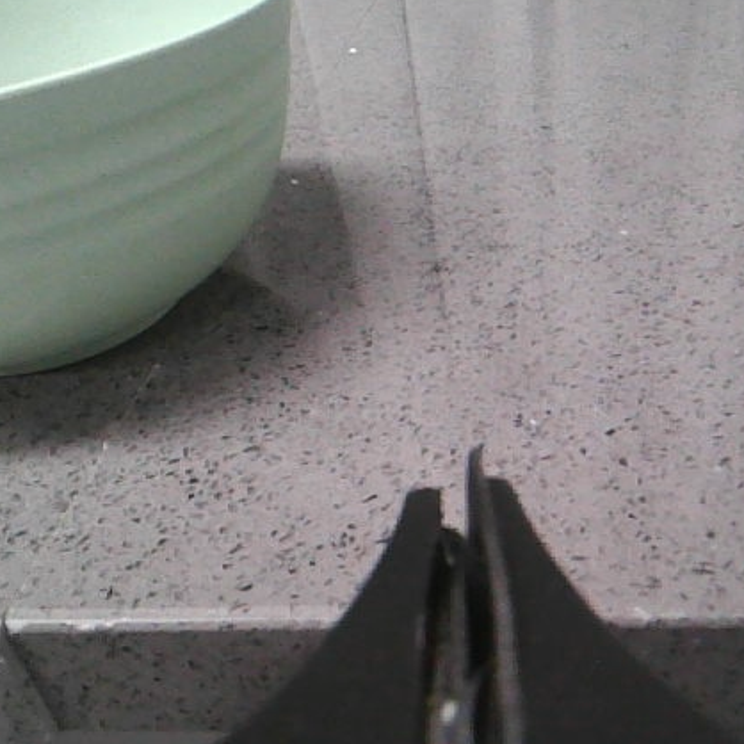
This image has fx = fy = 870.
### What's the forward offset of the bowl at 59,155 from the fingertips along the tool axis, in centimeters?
Roughly 10.1 centimeters ahead of the tips.

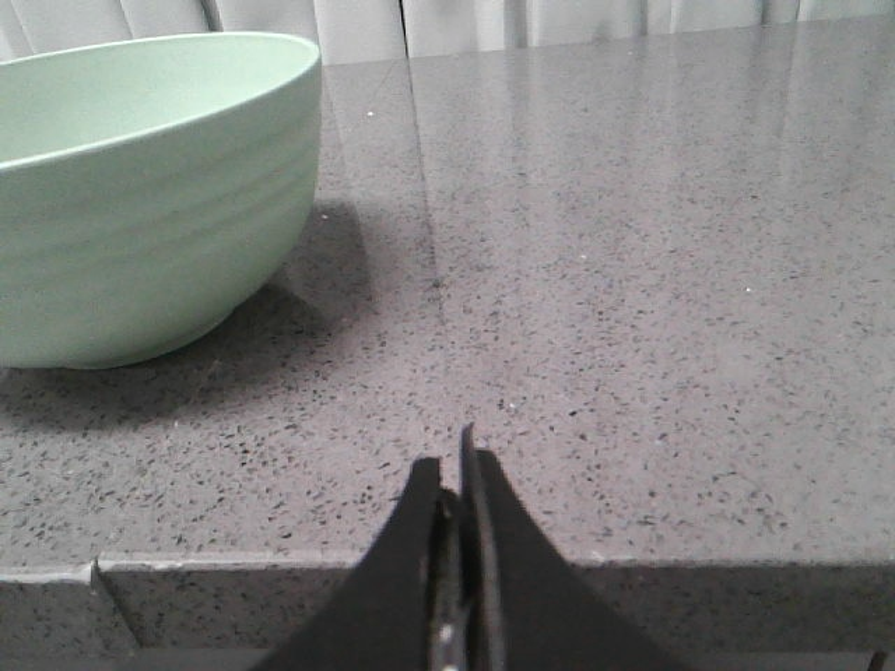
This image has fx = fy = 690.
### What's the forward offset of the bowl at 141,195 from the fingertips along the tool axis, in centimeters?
Roughly 10.1 centimeters ahead of the tips.

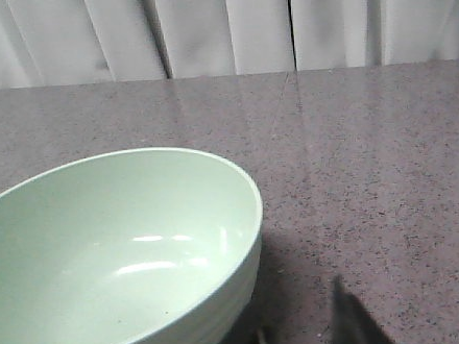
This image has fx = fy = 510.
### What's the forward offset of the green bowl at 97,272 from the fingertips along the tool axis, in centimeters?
Roughly 24.9 centimeters ahead of the tips.

